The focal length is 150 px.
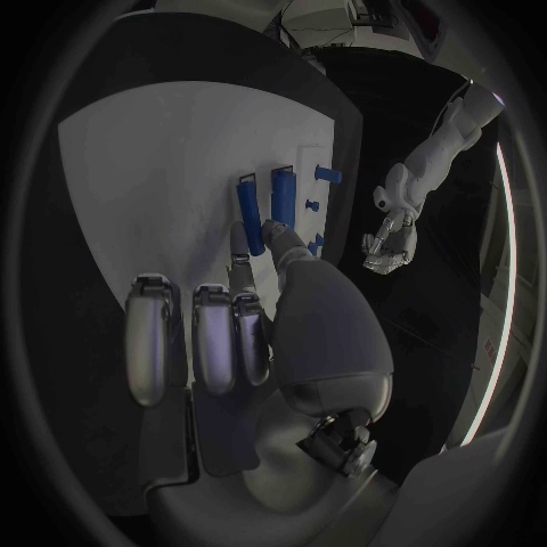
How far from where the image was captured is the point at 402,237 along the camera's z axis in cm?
26.4

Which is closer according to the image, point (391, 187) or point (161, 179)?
point (161, 179)

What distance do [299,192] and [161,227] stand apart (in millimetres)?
178

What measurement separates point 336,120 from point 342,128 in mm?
55

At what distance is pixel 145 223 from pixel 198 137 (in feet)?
0.201

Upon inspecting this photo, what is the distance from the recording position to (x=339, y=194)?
40.1 centimetres

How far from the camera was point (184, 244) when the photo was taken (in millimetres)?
106

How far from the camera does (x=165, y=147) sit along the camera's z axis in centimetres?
7.2

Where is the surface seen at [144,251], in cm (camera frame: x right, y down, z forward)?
(-8.5, -1.2, 8.2)

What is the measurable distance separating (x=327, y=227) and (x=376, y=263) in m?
0.157

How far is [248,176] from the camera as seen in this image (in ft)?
0.395

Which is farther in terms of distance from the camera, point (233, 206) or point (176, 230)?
point (233, 206)

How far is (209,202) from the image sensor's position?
0.367 ft

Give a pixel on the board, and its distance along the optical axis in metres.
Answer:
(148,170), 0.069 metres

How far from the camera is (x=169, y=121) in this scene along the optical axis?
66mm

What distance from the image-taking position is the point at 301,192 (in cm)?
20.8

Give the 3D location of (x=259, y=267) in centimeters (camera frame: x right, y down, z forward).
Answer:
(-1.3, -0.6, 19.4)

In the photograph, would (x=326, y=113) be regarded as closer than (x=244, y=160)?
No
